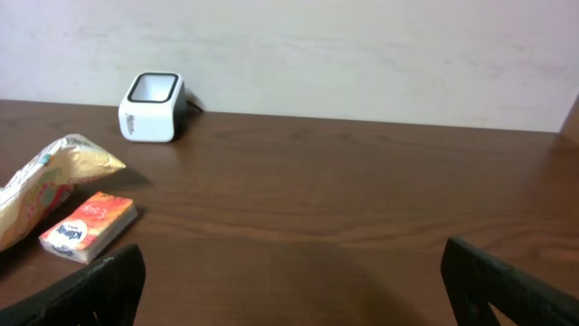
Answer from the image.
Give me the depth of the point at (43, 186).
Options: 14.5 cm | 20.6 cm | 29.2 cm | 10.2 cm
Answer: 29.2 cm
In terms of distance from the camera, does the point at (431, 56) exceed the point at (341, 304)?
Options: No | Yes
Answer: Yes
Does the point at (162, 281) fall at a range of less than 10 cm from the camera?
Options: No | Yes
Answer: No
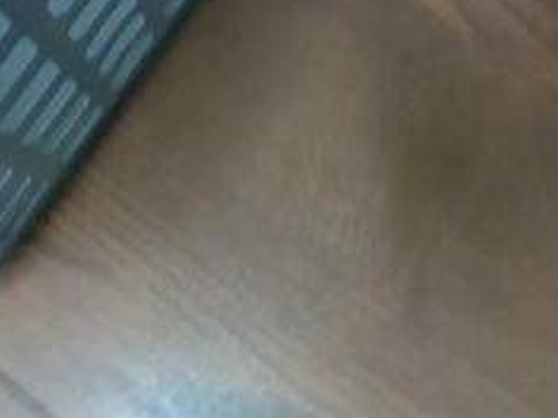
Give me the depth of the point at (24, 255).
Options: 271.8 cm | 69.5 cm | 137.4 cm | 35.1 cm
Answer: 35.1 cm
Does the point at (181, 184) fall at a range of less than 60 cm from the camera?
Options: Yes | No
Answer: Yes
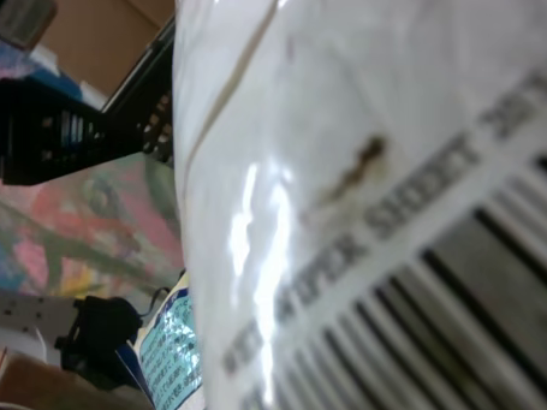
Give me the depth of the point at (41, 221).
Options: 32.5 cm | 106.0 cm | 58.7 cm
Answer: 106.0 cm
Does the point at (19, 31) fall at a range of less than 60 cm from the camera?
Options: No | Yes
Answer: Yes
